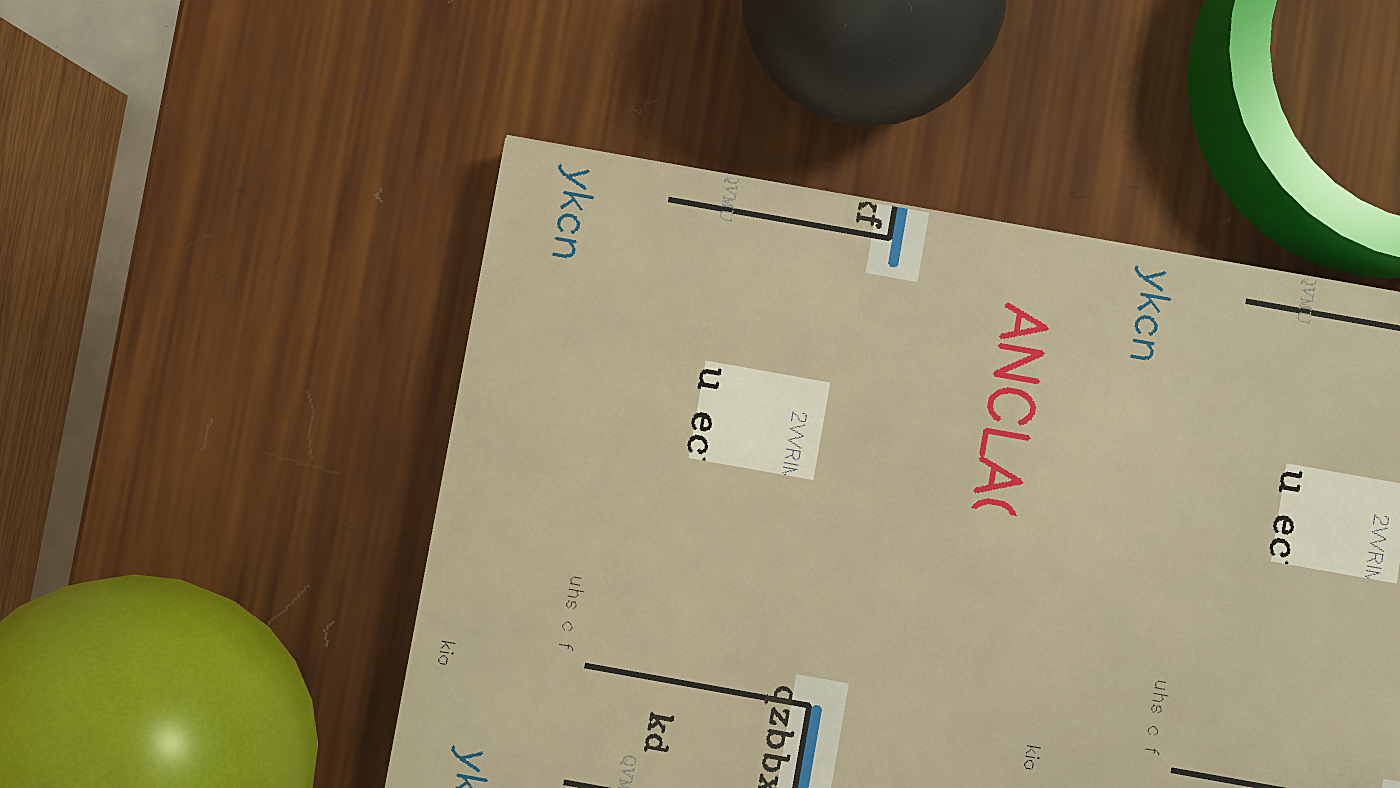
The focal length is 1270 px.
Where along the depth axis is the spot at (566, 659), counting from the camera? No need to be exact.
278 millimetres

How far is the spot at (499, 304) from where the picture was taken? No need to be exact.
282 millimetres

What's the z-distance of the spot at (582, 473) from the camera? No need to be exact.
280 millimetres

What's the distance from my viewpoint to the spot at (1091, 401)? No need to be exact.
281 millimetres

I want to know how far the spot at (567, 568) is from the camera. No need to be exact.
279 millimetres

